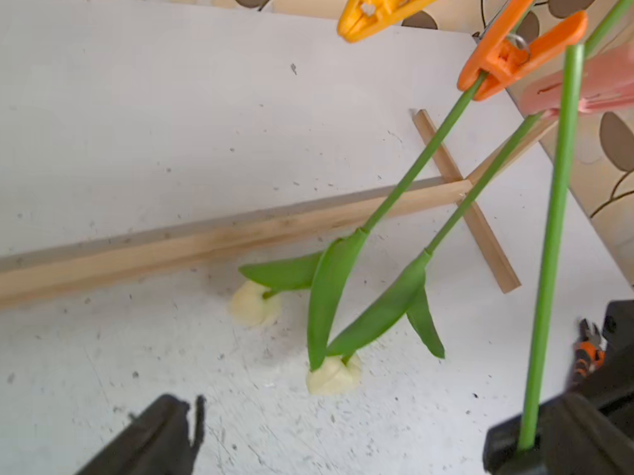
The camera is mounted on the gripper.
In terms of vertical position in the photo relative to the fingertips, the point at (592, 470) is further down.
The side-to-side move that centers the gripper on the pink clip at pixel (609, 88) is 9.9 cm right.
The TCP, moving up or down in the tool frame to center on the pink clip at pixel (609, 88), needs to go 4.1 cm up.
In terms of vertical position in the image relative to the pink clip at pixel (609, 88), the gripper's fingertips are further down.
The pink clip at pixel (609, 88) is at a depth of 17.5 cm.
